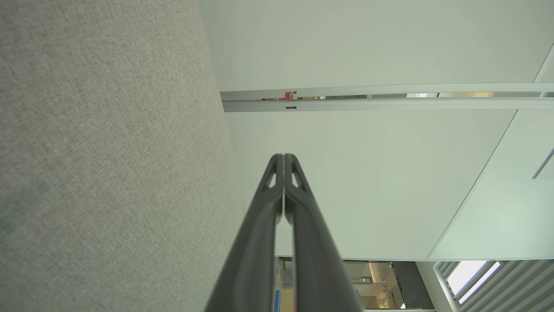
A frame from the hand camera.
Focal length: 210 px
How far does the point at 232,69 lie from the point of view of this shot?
Roughly 63.5 centimetres.

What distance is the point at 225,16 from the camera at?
Depth: 55.7 centimetres.

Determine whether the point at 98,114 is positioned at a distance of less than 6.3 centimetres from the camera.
No.

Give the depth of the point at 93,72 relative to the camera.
Depth: 14.3 centimetres.

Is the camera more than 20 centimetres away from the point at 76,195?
No.

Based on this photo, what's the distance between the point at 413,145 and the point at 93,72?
approx 82.9 centimetres

